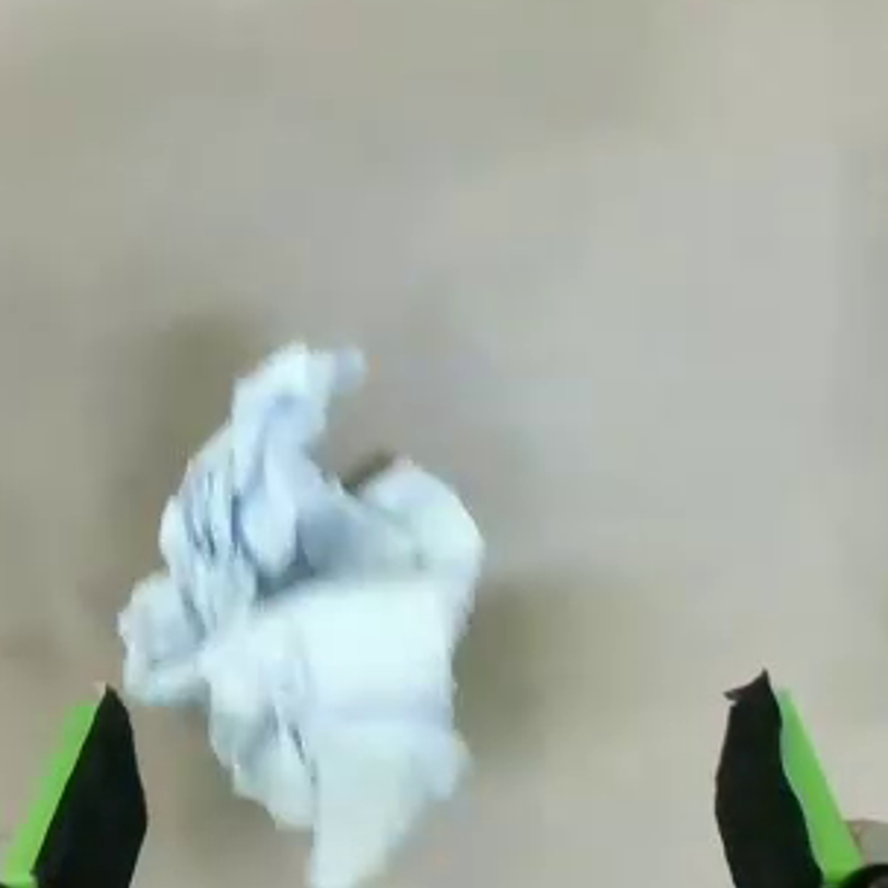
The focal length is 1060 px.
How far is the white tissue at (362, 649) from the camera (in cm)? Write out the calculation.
Actual size ~ 5.4 cm
Endpoints: (187, 466), (464, 756)
Size in pixels = sqrt((464 - 187)**2 + (756 - 466)**2) = 401 px
Distance = focal length * actual size / size in pixels = 1060 * 5.4 / 401 = 14.3 cm
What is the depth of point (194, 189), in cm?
15.9
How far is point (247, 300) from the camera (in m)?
0.163
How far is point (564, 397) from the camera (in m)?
0.174
